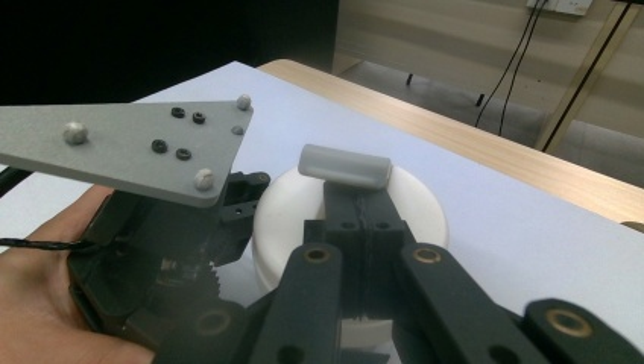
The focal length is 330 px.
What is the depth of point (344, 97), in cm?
48.3
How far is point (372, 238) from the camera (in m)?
0.077
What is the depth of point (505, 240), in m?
0.266
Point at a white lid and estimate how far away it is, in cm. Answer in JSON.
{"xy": [430, 208], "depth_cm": 13.5}
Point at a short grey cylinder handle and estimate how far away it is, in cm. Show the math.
Location: (345, 167)
Opposite edges: (299, 159), (389, 175)
Apparent size = √((389 − 299)² + (175 − 159)²) = 91 px
True size ≈ 2.6 cm
Depth = focal length × true size / apparent size = 330 × 2.6 / 91 = 9.4 cm
